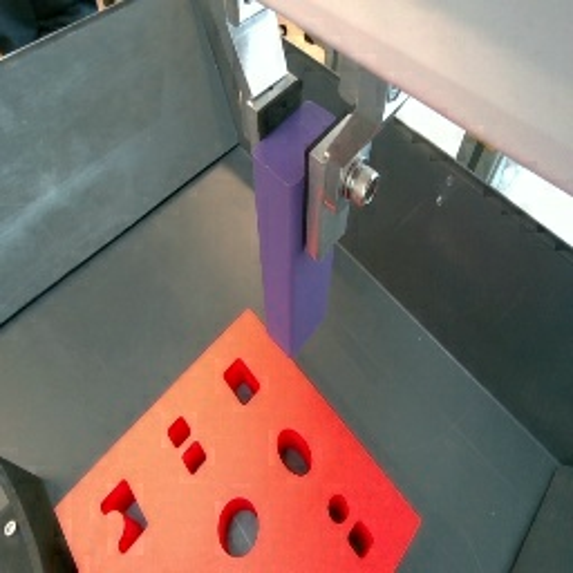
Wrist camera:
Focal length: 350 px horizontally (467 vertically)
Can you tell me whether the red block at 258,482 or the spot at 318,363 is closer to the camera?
red block at 258,482
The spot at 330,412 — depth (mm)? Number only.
342
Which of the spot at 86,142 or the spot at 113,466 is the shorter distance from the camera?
spot at 113,466
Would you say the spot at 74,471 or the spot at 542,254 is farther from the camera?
spot at 74,471
